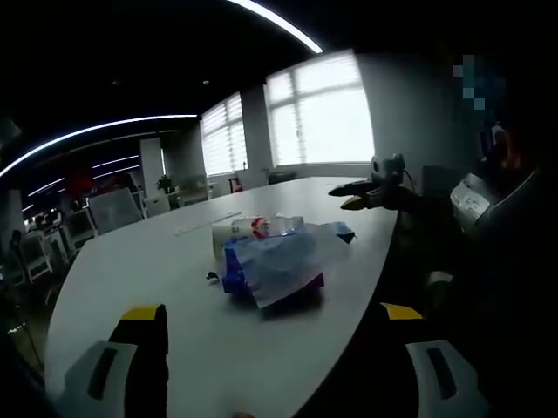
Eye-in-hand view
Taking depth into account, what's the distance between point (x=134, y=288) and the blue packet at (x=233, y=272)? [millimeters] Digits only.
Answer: 231
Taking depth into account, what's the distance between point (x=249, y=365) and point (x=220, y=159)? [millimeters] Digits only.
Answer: 4618
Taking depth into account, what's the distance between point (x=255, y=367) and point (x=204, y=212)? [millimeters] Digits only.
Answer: 801
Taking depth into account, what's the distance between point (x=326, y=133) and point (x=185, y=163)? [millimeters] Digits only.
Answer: 4455
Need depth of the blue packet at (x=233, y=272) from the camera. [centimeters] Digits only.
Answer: 24.3
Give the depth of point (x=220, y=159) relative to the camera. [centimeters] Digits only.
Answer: 424.3
